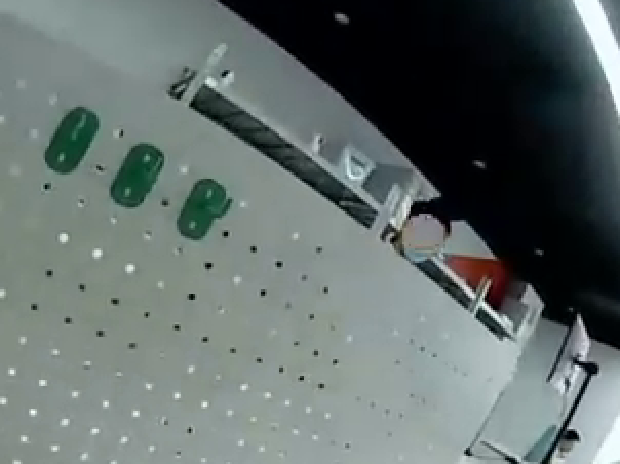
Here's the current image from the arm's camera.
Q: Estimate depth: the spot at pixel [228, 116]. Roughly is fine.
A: 255 centimeters
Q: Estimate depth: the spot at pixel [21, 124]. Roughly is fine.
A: 23 centimeters
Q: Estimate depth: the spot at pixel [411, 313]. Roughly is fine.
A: 43 centimeters
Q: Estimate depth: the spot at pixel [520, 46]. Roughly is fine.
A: 211 centimeters
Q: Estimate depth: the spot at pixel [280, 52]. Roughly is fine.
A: 302 centimeters
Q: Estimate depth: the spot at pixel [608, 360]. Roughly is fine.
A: 442 centimeters
